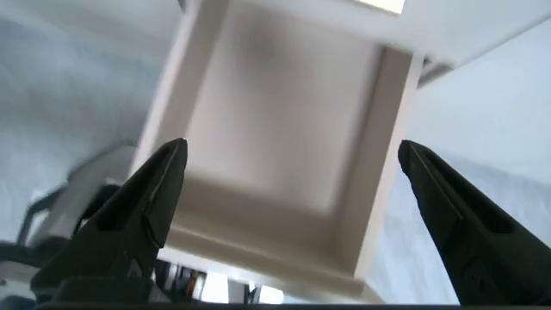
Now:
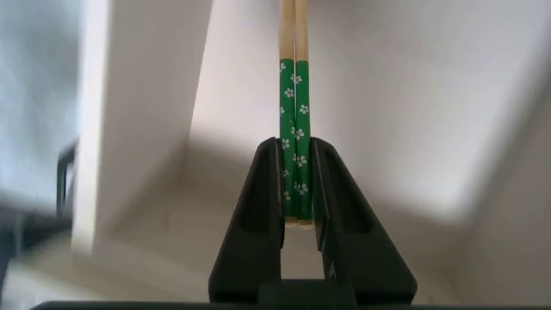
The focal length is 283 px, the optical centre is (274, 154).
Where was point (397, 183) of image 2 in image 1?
[301, 194]
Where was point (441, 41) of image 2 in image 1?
[313, 120]
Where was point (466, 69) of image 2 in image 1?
[325, 132]
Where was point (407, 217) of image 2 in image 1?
[309, 214]
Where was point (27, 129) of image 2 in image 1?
out of view
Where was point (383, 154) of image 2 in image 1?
[292, 177]
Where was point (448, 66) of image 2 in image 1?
[318, 131]
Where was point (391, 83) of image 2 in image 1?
[293, 138]
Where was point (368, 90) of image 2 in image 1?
[282, 142]
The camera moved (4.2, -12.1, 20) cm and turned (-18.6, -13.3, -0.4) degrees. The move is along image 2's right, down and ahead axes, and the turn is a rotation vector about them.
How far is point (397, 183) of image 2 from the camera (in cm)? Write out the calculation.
Same point in image 1: (301, 194)
Lens distortion: small
Corrected for the turn = (301, 194) rotated by (18.6, 13.3, 0.4) degrees = (371, 101)
Shift in y = 101 - 183 = -82 px
Pixels from centre = 101 - 154 = -53 px
Depth = (focal length · move down - pixels from centre · move ahead) / shift = (283 · (-12.1) - (-53) · 20) / (-82) = (-3424.3 - (-1060)) / (-82) = -2364.3 / (-82) = 28.8 cm
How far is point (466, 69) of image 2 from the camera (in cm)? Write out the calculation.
Same point in image 1: (325, 132)
Lens distortion: small
Corrected for the turn = (325, 132) rotated by (18.6, 13.3, 0.4) degrees = (406, 28)
Shift in x = 406 - 466 = -60 px
Pixels from centre = 406 - 274 = 132 px
Depth = (focal length · move right - pixels from centre · move ahead) / shift = (283 · 4.2 - 132 · 20) / (-60) = (1188.6 - 2640) / (-60) = -1451.4 / (-60) = 24.2 cm
